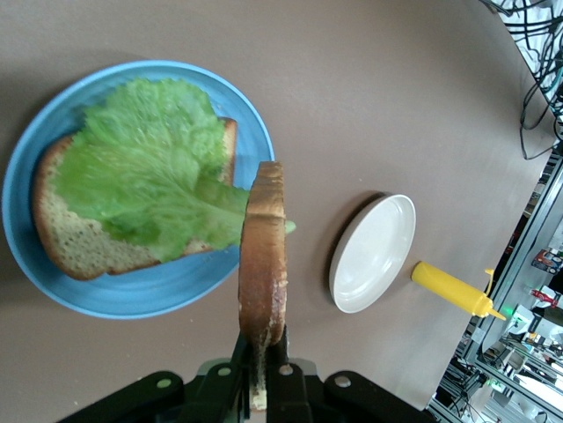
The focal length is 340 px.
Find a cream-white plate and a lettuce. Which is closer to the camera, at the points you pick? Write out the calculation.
Cream-white plate: at (372, 250), depth ≈ 55.7 cm
Lettuce: at (143, 163), depth ≈ 22.0 cm
Compare the depths: 22.0 < 55.7
Closer: lettuce
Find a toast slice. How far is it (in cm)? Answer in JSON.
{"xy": [83, 250], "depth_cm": 23.1}
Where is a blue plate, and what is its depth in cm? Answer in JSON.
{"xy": [153, 291], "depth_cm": 29.5}
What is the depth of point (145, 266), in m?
0.269
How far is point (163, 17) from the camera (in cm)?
23.3
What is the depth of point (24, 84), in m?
0.198
